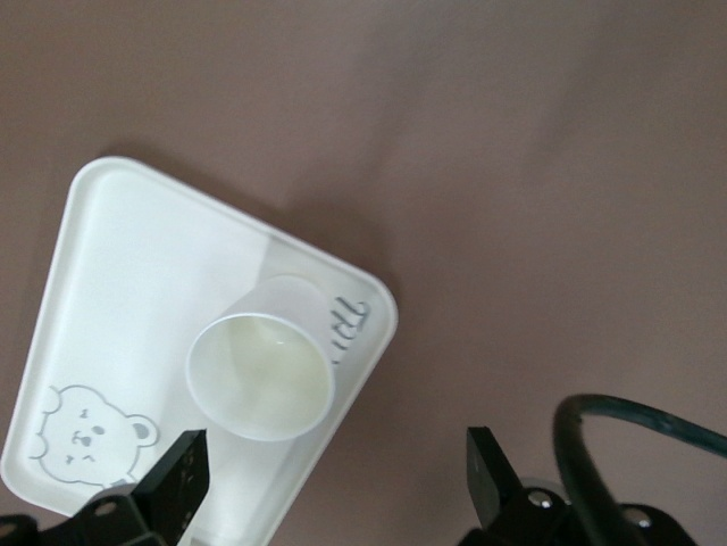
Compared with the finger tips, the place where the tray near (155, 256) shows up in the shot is higher.
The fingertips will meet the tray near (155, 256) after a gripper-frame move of 127 millimeters to the left, 57 millimeters up and 133 millimeters forward.
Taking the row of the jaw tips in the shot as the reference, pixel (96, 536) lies below it.
